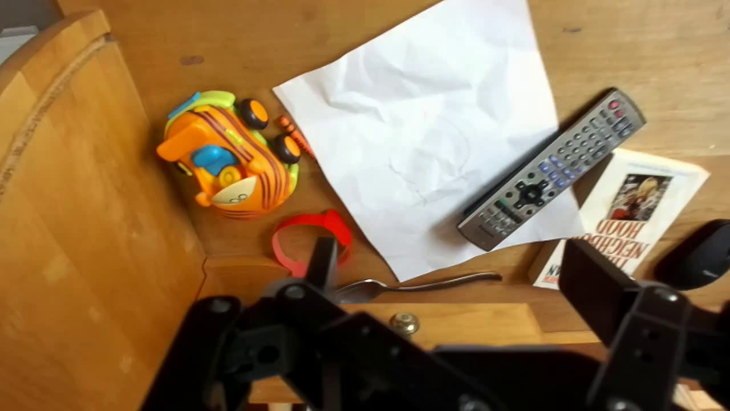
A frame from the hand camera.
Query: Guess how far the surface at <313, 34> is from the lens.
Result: Approximately 33.2 cm.
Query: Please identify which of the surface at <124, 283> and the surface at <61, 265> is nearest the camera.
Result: The surface at <61, 265>.
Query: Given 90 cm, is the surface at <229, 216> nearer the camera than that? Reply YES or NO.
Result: YES.
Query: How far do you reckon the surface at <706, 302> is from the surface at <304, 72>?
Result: Approximately 56.7 cm.
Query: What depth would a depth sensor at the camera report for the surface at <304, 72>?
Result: Approximately 35.0 cm.
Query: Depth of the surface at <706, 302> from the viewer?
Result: Approximately 53.2 cm.
